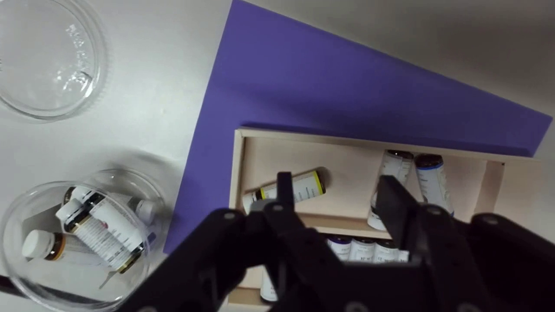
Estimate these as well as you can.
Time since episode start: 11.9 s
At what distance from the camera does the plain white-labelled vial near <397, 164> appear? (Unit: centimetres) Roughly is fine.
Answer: 30cm
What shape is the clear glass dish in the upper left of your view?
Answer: Round
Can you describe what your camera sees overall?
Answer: A light wooden tray with compartments holds several small labelled vials, and a purple sheet lies beside it on a pale tabletop. To the left, a clear round container holds more vials, with a clear glass dish above it. The dark gripper reaches in from the bottom of the view.
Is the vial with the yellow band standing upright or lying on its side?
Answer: It is lying on its side.
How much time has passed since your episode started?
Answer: 11.9 s have passed since the episode started.
